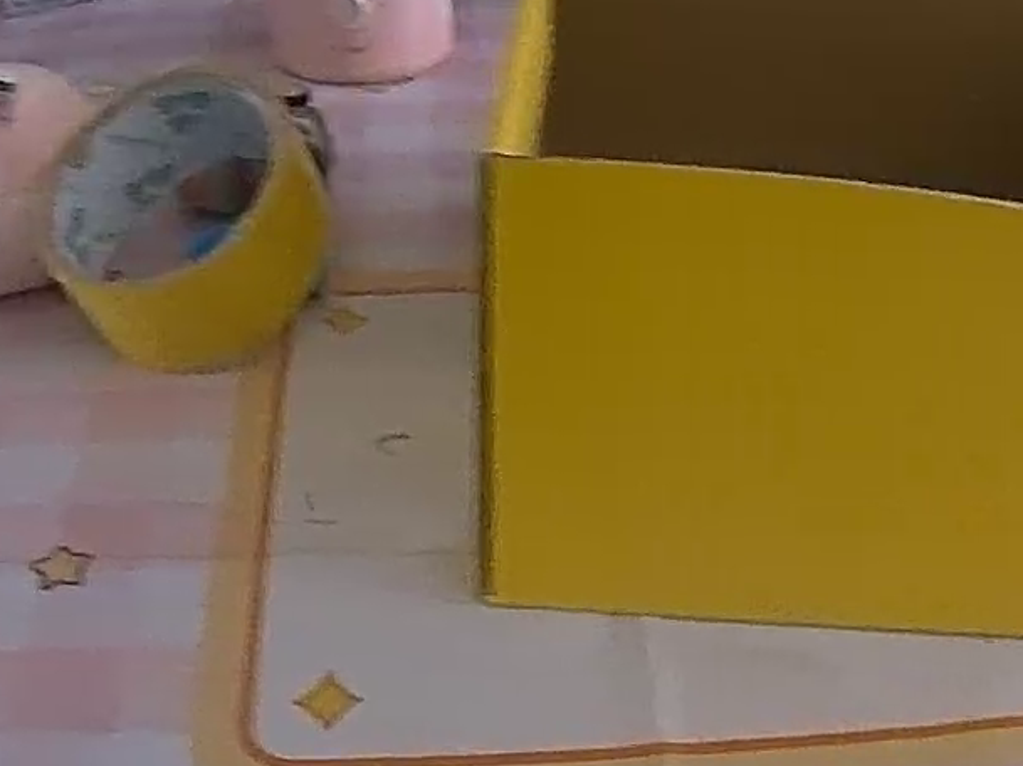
Operator: At a 4.6 cm opening, is the yellow tape roll too wide for the gripper fingers?
Robot: yes
Operator: Taking the yellow tape roll as reference, does the cardboard box @ [983, 291] lie to the right or left of it in the picture?
Robot: right
Operator: Which is it for the yellow tape roll to reach the cardboard box @ [983, 291]: farther from the camera, or closer to it?
Robot: closer
